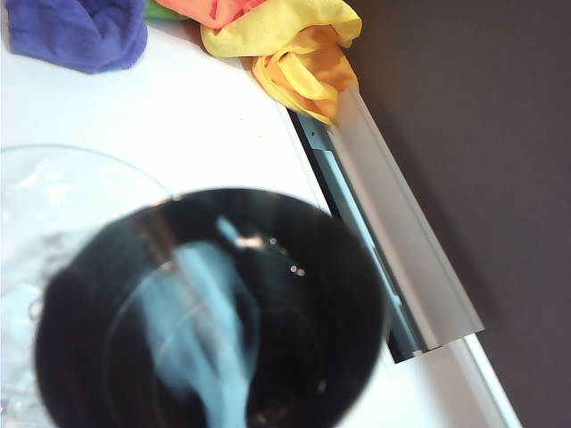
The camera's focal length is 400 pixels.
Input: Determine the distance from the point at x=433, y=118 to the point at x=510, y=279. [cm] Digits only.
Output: 21
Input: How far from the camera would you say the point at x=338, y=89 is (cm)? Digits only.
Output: 60
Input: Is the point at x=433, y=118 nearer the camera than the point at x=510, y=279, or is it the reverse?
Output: point at x=510, y=279
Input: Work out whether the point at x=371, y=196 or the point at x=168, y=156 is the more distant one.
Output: point at x=371, y=196
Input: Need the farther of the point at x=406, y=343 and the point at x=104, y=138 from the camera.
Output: point at x=406, y=343
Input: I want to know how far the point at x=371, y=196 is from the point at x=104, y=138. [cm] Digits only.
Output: 33
